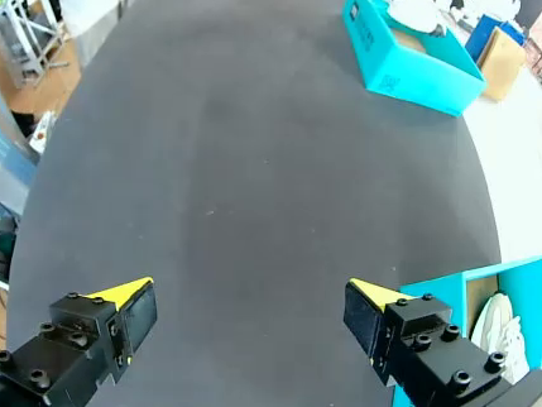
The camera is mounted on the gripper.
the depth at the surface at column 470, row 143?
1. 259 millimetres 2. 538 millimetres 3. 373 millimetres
2
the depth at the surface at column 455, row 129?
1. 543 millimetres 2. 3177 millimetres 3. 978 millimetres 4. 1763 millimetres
1
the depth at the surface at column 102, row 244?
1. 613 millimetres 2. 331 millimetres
2
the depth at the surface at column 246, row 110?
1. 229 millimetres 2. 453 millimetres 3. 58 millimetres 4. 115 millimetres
2
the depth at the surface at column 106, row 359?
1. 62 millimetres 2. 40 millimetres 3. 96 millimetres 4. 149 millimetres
1
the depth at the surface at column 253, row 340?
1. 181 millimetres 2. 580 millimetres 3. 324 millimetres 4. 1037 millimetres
3
